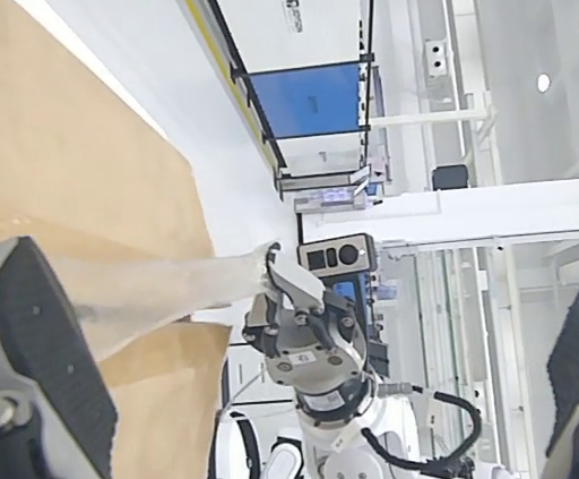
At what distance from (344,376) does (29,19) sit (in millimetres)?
306

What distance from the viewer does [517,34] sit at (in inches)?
237.97

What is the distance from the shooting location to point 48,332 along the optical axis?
9.7cm

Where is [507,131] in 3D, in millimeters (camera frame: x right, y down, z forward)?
(2499, -1232, 6111)

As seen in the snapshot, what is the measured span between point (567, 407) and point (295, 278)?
0.910ft

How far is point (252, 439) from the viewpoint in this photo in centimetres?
245.5

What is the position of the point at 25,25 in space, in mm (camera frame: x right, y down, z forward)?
(-104, -84, 216)

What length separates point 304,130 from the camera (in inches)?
205.23

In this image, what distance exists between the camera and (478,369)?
267.83 inches

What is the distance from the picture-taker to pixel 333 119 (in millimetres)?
5060

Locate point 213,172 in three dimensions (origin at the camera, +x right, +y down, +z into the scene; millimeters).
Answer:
(-495, -438, 3602)

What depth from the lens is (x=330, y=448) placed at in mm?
433

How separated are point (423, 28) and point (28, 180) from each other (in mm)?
6628

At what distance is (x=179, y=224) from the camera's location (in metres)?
0.38

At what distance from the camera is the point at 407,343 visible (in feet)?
23.33

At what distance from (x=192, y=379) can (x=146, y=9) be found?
259.2cm
